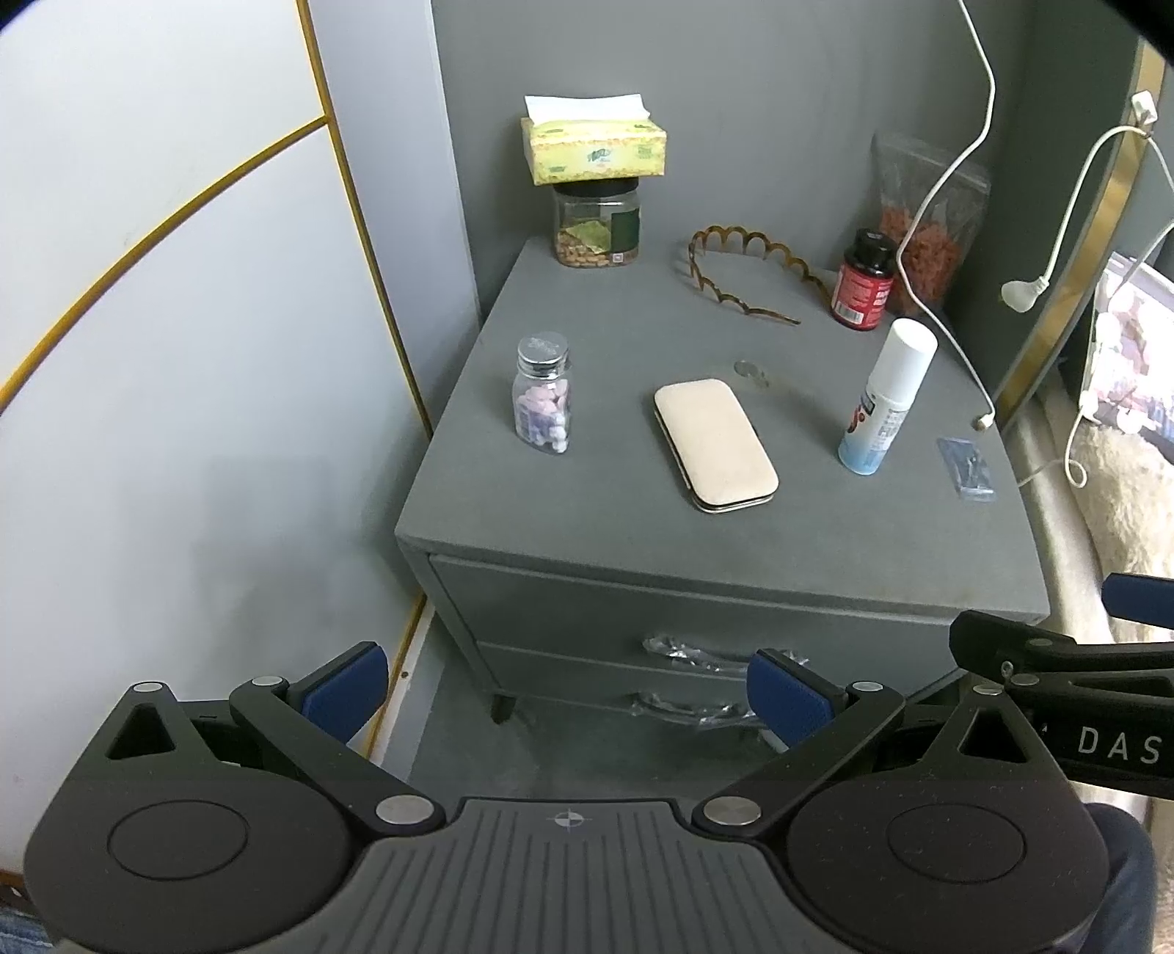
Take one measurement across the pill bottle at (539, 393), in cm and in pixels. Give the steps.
Physical size ≈ 3.7 cm
Opposite edges: (511, 393), (569, 393)
Apparent size = 569 - 511 = 58 px
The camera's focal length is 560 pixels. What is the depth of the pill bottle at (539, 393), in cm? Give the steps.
Depth = focal length × physical size / apparent size = 560 × 3.7 / 58 = 35.7 cm
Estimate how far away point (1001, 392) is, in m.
0.383
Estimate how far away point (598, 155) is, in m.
0.401
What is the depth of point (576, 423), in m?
0.387
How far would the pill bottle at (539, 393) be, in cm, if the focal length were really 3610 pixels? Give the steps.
Depth = focal length × physical size / apparent size = 3610 × 3.7 / 58 = 230.3 cm
